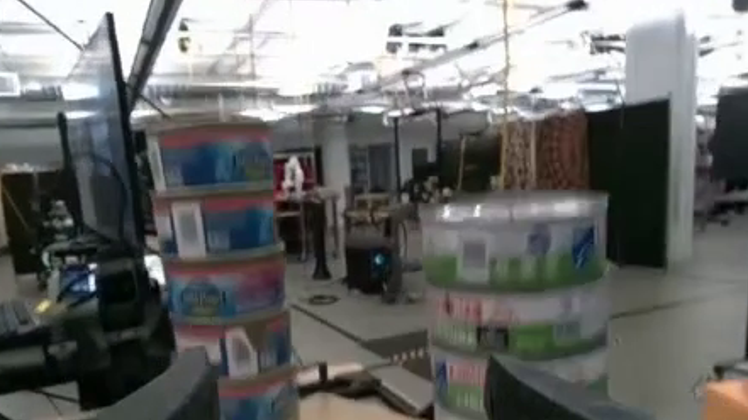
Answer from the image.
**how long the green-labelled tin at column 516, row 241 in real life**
about 7.7 centimetres

